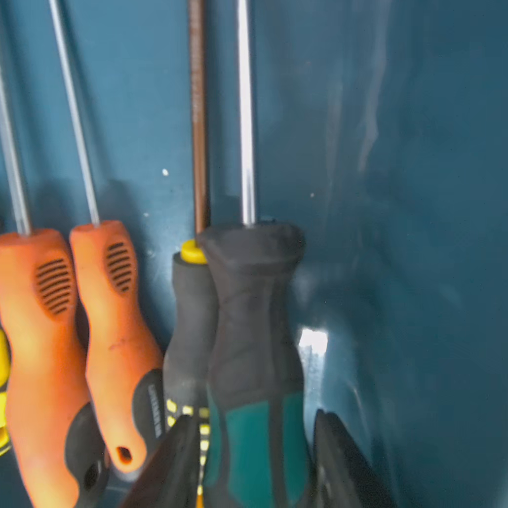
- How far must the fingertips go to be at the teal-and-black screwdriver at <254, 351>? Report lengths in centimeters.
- 3.2 cm
